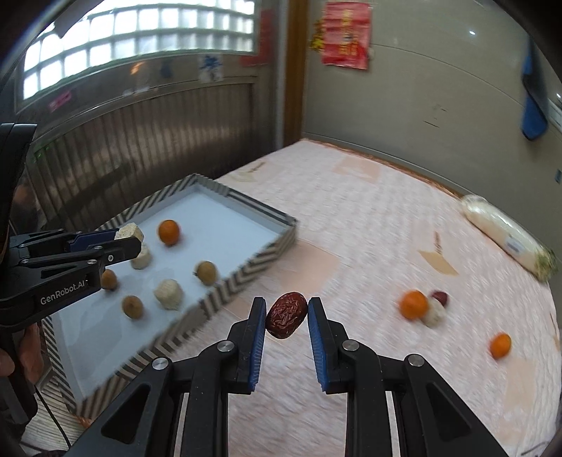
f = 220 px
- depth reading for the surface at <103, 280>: 19.3 centimetres
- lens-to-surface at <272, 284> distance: 23.4 centimetres
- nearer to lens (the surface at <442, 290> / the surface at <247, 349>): the surface at <247, 349>
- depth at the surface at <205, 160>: 52.8 centimetres
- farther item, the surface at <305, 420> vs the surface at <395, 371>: the surface at <305, 420>
